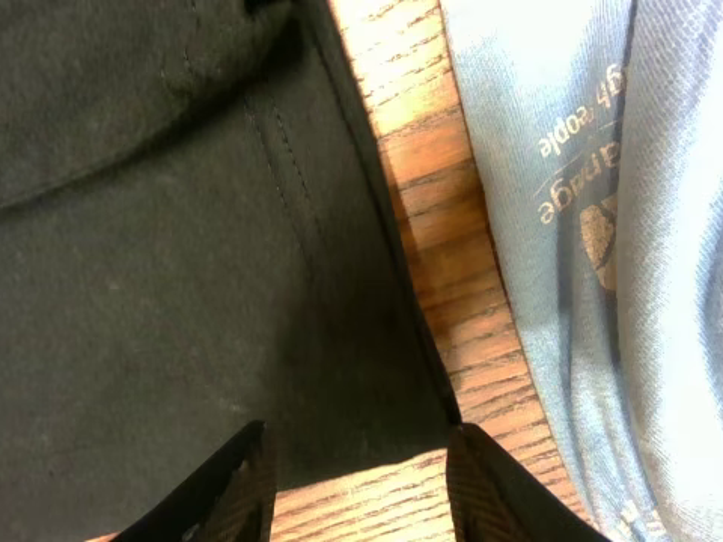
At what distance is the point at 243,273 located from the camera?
4.85 inches

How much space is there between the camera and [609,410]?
0.11m

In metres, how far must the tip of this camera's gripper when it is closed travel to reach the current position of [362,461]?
0.04

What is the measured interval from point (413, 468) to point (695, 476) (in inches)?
2.58

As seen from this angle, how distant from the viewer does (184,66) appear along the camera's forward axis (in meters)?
0.11

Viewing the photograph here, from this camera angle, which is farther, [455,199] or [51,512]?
[51,512]

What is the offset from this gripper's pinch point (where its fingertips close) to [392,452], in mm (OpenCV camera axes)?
(9, 14, 37)

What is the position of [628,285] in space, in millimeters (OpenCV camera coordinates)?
(50, 3, 91)

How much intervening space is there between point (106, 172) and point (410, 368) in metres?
0.09

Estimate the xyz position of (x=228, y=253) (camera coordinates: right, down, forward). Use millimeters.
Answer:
(-33, -4, 122)

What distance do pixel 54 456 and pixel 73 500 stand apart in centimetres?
1.5

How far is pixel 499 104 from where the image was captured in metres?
0.10

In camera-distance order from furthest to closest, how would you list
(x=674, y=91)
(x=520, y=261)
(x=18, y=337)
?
(x=18, y=337)
(x=520, y=261)
(x=674, y=91)

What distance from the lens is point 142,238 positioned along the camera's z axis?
12.4 cm

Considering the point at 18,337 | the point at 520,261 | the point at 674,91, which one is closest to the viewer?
the point at 674,91

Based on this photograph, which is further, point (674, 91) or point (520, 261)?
point (520, 261)

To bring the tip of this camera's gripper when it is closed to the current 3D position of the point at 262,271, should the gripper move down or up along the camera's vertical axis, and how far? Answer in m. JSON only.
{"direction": "up", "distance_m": 0.034}

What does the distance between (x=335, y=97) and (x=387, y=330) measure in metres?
0.06

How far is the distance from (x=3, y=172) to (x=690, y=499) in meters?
0.17

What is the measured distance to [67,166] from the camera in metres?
0.12

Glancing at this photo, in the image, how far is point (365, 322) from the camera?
0.403ft

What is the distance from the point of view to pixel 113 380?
0.445 feet

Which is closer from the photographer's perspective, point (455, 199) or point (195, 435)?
point (455, 199)

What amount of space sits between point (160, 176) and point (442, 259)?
0.235 feet

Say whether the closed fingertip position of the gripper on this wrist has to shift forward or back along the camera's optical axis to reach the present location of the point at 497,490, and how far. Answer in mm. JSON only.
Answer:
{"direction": "back", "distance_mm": 29}

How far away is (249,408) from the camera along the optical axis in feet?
0.44

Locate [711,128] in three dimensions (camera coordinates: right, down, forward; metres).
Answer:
(0.055, -0.022, 0.076)
